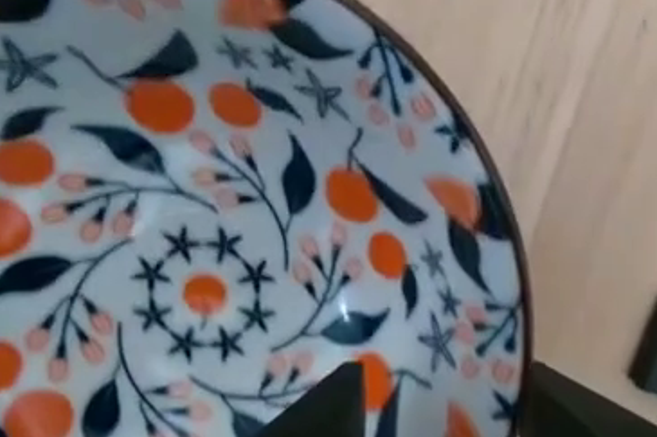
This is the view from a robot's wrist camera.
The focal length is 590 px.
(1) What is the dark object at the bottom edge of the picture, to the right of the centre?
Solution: It appears to be part of the gripper, with its dark fingers reaching into view.
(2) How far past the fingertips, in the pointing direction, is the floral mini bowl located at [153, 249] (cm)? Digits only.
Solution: 1.7
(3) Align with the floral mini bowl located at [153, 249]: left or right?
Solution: left
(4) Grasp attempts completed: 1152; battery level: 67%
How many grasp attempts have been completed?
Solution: 1152 grasp attempts
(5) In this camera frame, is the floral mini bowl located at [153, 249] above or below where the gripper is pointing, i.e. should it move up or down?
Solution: up
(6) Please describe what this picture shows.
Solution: The picture shows a close view of a dish decorated with orange fruit, dark leaves and small pink buds, resting on a light wooden surface, with dark gripper fingers at the lower edge.
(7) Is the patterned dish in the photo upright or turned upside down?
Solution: Upright
